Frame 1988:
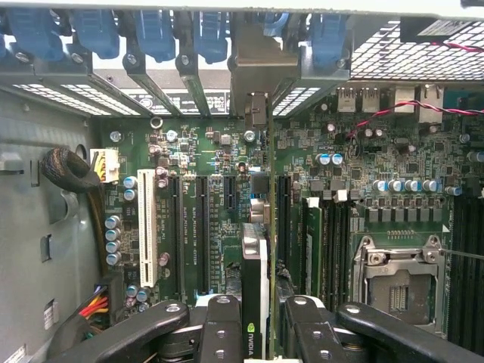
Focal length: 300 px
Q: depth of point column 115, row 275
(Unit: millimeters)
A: 220 millimetres
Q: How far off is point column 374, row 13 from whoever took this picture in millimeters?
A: 78 millimetres
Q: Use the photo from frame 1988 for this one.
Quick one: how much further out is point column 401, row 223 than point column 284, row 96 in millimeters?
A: 86 millimetres
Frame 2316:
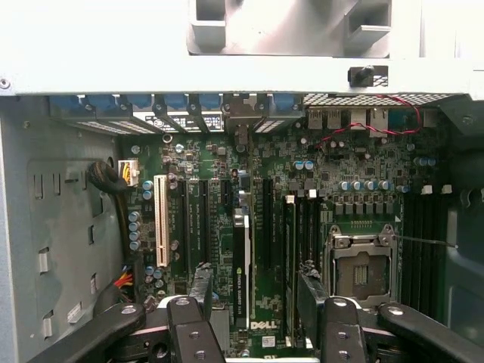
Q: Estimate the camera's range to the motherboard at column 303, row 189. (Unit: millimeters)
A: 278 millimetres
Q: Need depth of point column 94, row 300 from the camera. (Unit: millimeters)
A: 231 millimetres
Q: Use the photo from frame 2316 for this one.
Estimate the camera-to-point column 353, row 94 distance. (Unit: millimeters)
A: 144 millimetres
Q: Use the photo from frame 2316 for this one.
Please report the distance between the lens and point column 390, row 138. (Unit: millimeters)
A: 295 millimetres
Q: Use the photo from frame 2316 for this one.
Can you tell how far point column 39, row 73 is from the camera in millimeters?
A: 133 millimetres
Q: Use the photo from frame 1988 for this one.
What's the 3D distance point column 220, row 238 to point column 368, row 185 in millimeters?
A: 123 millimetres
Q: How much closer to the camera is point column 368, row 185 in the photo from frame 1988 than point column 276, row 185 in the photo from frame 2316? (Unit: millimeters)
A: 59 millimetres
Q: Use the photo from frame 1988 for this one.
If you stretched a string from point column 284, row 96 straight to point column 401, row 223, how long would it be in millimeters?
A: 156 millimetres
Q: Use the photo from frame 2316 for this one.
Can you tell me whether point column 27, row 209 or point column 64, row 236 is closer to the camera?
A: point column 27, row 209
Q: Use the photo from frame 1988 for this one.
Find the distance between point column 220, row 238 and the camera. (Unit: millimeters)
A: 231 millimetres
